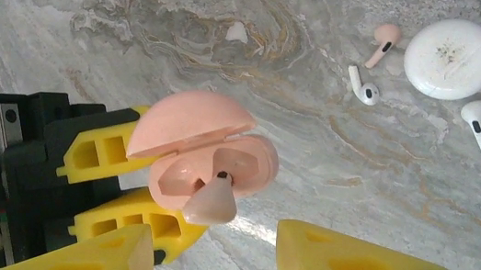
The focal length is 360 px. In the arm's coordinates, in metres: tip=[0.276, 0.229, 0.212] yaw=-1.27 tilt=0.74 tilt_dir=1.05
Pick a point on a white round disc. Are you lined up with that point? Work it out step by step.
White round disc: pixel (452, 59)
Where the gripper would land if it went straight down: (242, 225)
Offset right in the image ≈ 0.061 m
Offset up in the image ≈ 0.068 m
Image right, in the arm's axes = (cos(yaw), sin(yaw)) = (cos(-1.27), sin(-1.27)) = (0.296, -0.955)
Image up, in the arm's axes = (-sin(yaw), cos(yaw)) = (0.955, 0.296)
Move = offset right × image right + offset up × image up = 0.061 × (0.296, -0.955) + 0.068 × (0.955, 0.296) = (0.083, -0.038) m
Goal = tip + move = (0.276, 0.229) + (0.083, -0.038) = (0.359, 0.191) m
Distance to move = √(0.083² + (-0.038)²) = 0.091 m
Lined up (within 0.02 m)? 0.091 ≥ 0.02, so no
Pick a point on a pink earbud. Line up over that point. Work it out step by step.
Pink earbud: pixel (384, 40)
Where the gripper would land if it went straight down: (242, 225)
Offset right in the image ≈ 0.024 m
Offset up in the image ≈ 0.086 m
Image right, in the arm's axes = (cos(yaw), sin(yaw)) = (cos(-1.27), sin(-1.27)) = (0.296, -0.955)
Image up, in the arm's axes = (-sin(yaw), cos(yaw)) = (0.955, 0.296)
Move = offset right × image right + offset up × image up = 0.024 × (0.296, -0.955) + 0.086 × (0.955, 0.296) = (0.089, 0.003) m
Goal = tip + move = (0.276, 0.229) + (0.089, 0.003) = (0.365, 0.232) m
Distance to move = √(0.089² + 0.003²) = 0.089 m
Already lined up (within 0.02 m)? 0.089 ≥ 0.02, so no
